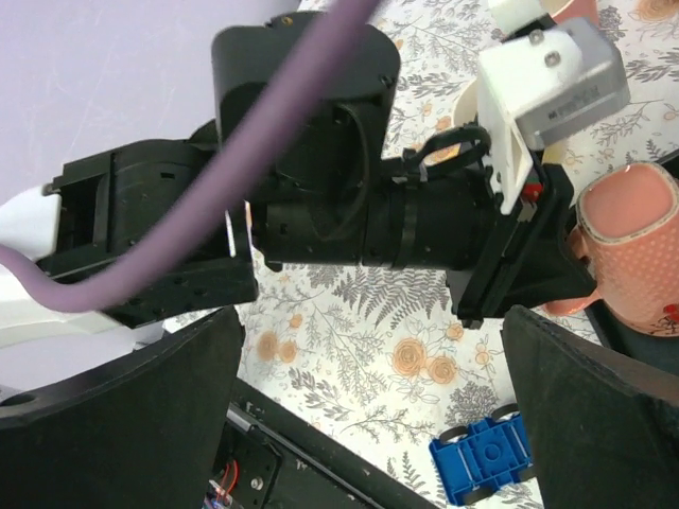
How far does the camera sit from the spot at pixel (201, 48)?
79.1cm.

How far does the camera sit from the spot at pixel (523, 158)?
18.0cm.

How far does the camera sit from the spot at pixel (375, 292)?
52.7cm.

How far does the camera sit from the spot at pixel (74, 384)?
8.9cm.

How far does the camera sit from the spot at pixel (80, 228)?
21.4cm.

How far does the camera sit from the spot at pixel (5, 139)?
63.2cm.

